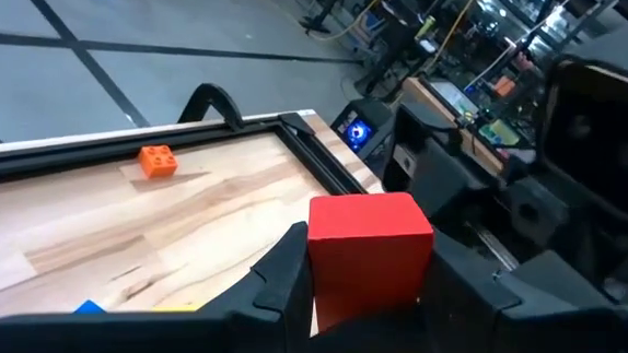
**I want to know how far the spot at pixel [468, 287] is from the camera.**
About 0.066 m.

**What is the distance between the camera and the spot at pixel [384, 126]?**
About 2.022 m.

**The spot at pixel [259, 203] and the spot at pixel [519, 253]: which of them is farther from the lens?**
The spot at pixel [259, 203].

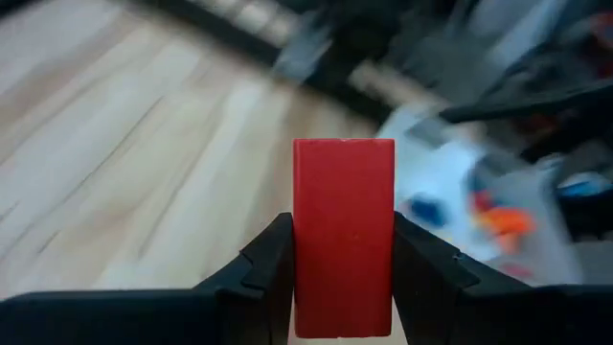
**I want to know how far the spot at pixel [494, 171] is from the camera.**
About 0.511 m.

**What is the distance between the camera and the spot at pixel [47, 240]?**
About 0.235 m.

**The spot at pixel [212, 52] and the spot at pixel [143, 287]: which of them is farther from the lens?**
The spot at pixel [212, 52].

